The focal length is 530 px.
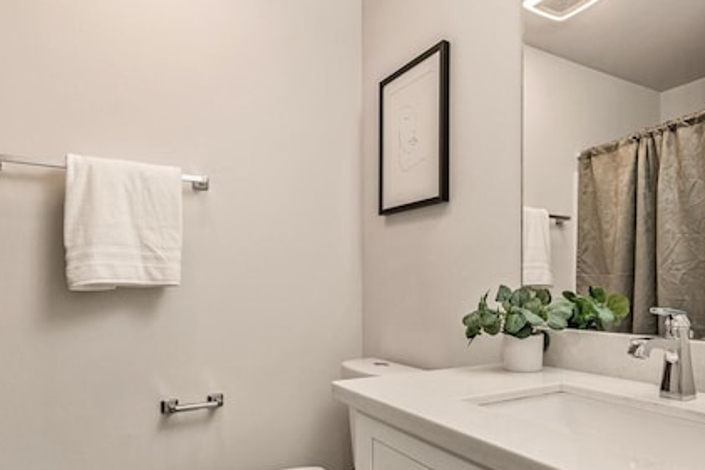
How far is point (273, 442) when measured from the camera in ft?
6.24

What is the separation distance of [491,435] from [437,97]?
1.25m

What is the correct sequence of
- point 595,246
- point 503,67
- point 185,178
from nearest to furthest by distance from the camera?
point 595,246
point 503,67
point 185,178

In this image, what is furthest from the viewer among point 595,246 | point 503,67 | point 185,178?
point 185,178

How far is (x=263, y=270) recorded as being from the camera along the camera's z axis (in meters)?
1.95

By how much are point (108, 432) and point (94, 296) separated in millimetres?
422

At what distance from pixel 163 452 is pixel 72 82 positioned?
3.88ft

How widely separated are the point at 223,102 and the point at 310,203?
17.9 inches

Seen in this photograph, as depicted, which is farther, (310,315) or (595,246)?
(310,315)

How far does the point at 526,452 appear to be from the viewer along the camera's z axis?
1.99 ft

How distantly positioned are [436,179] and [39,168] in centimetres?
118

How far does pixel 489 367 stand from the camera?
4.24 ft

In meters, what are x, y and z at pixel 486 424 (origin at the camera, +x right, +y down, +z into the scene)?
(0.20, 0.28, 0.74)

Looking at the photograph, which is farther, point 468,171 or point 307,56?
point 307,56

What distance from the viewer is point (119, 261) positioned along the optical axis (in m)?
1.62

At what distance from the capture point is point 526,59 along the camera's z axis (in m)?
1.41

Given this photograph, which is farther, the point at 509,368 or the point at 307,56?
the point at 307,56

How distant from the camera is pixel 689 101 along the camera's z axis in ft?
3.36

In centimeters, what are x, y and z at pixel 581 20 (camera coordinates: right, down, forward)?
(56, -52, 129)

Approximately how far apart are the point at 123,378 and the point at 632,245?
1.53 metres

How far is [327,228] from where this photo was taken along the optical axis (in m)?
2.08

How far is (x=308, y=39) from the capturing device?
212cm

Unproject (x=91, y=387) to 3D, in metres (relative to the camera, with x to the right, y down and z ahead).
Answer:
(-0.79, 0.47, 1.67)
